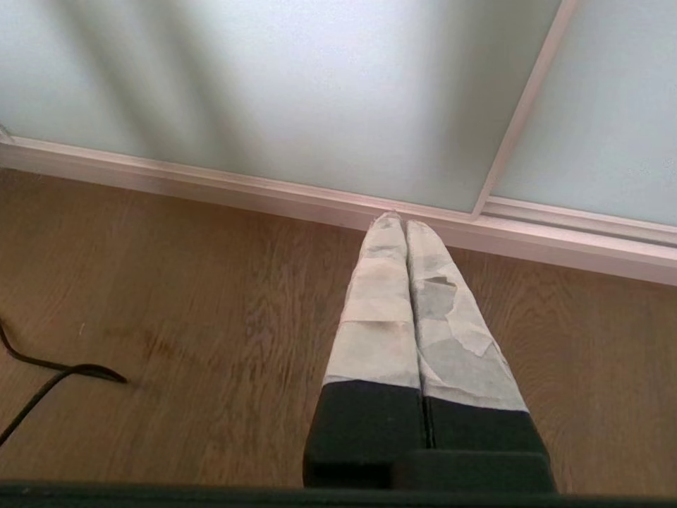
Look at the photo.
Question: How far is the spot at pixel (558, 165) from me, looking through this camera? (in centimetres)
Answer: 55.6 cm

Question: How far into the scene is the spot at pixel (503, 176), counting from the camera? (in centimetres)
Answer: 60.7 cm

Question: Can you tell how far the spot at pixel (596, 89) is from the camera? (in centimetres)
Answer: 44.6 cm

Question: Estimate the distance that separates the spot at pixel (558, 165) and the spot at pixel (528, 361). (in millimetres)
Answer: 303 mm

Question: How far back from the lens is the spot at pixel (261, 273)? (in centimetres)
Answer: 75.5 cm

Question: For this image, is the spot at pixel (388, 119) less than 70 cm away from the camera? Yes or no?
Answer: Yes

